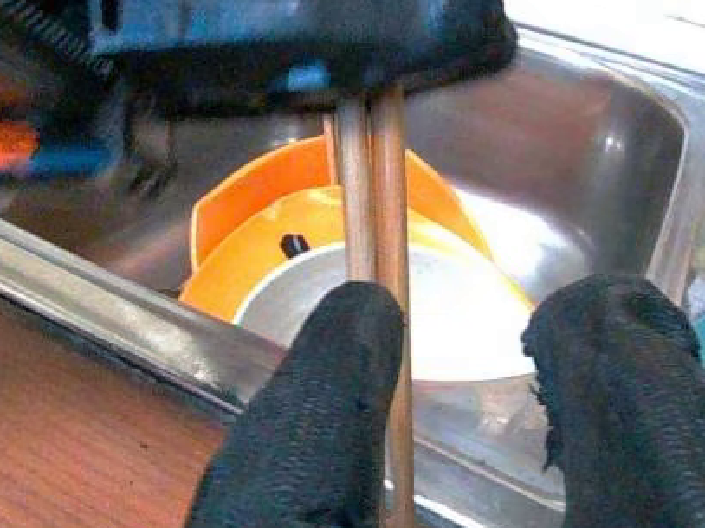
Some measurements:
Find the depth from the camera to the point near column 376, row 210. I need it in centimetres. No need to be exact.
Its depth is about 15 centimeters.

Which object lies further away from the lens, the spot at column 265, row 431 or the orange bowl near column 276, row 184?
It's the orange bowl near column 276, row 184.

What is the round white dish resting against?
The round white dish is resting against the orange dishware behind it.

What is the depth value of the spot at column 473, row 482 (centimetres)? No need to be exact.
Maybe 19 centimeters.

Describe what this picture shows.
Two dark gripper fingers and a pair of thin upright rods are in front of a metal sink holding orange and white dishes, with a blurry dark and blue object overhead.

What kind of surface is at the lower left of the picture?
It is a brown surface that looks like wood.

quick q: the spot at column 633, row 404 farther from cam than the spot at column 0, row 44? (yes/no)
no

